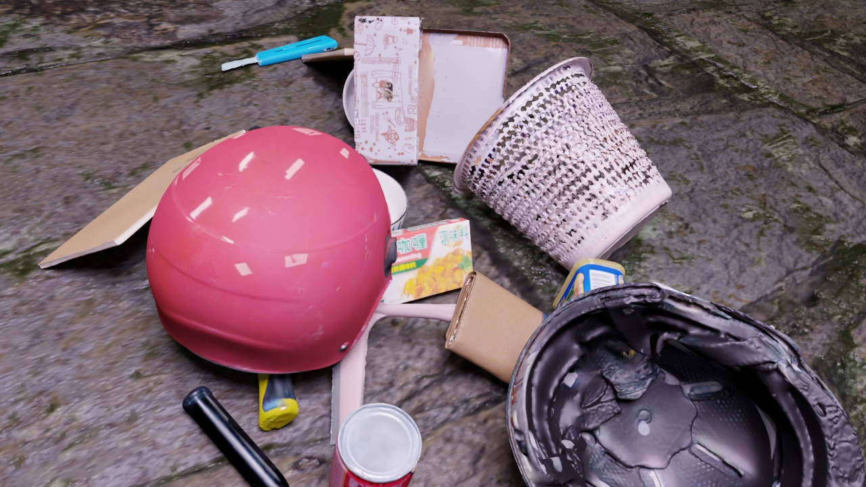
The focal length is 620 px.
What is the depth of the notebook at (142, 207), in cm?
66.4
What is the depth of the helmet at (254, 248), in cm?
53.3
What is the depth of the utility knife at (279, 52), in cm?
99.0
